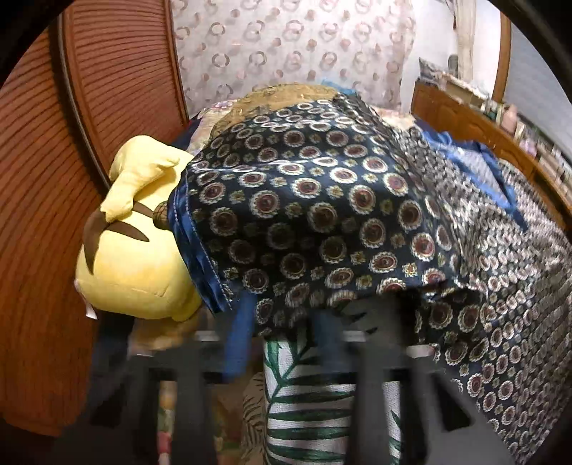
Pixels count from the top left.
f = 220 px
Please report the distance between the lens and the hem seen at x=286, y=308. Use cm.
11.2 cm
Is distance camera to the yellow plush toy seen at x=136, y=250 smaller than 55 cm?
Yes
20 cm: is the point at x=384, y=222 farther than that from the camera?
No
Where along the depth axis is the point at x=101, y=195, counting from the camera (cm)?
45.1 cm
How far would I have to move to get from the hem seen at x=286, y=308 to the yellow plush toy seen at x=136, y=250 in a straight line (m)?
0.271 m
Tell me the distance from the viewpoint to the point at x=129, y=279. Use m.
0.259 m
